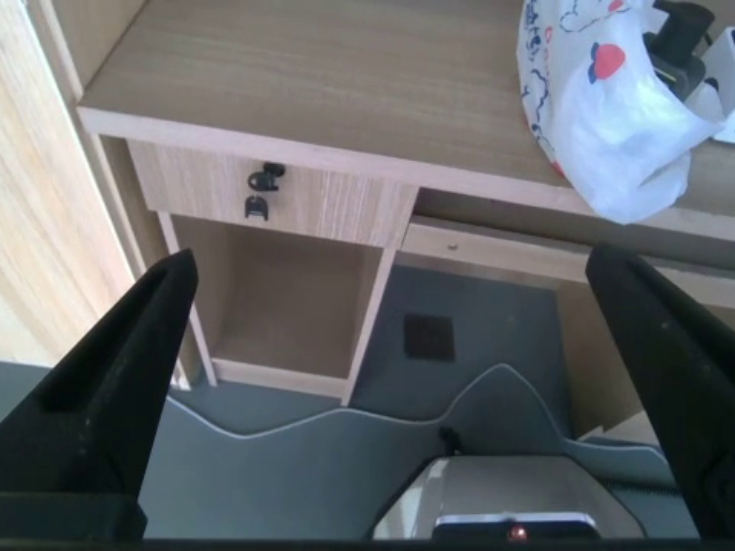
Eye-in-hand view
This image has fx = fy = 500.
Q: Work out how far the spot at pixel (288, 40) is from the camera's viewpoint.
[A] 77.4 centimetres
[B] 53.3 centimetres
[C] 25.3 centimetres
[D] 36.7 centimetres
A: [B] 53.3 centimetres
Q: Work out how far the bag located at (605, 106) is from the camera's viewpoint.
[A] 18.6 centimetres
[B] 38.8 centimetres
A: [B] 38.8 centimetres
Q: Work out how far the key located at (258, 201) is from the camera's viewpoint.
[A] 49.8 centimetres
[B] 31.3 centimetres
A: [A] 49.8 centimetres
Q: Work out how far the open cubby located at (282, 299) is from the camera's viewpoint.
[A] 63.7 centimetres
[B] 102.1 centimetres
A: [B] 102.1 centimetres
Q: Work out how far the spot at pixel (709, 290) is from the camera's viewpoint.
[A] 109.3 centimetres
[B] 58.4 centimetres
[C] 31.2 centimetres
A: [B] 58.4 centimetres
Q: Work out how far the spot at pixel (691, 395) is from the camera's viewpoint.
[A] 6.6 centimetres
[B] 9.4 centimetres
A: [B] 9.4 centimetres
